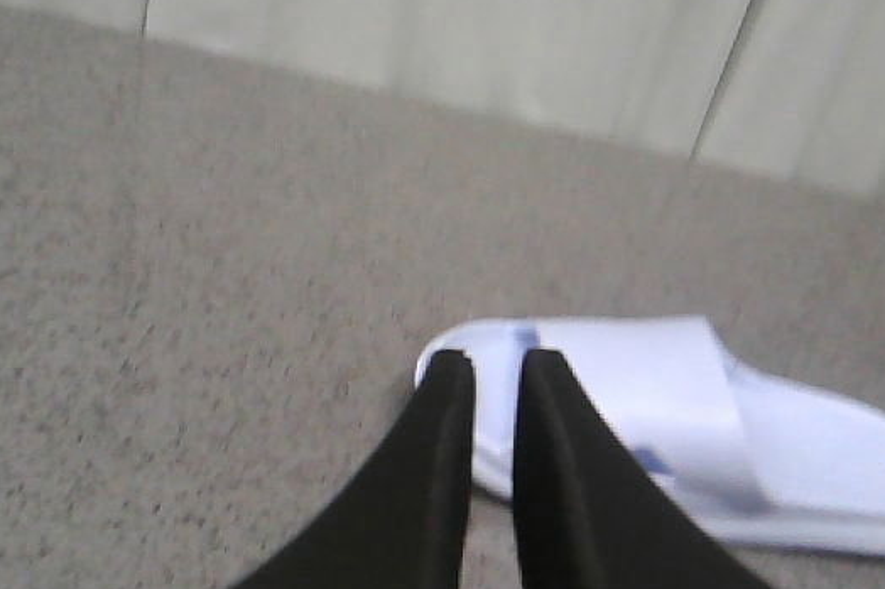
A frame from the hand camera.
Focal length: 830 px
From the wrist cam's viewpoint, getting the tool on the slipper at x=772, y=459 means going down.
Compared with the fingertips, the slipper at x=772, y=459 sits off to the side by 0.116 meters to the right.
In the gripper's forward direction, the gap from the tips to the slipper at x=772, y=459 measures 0.187 meters.
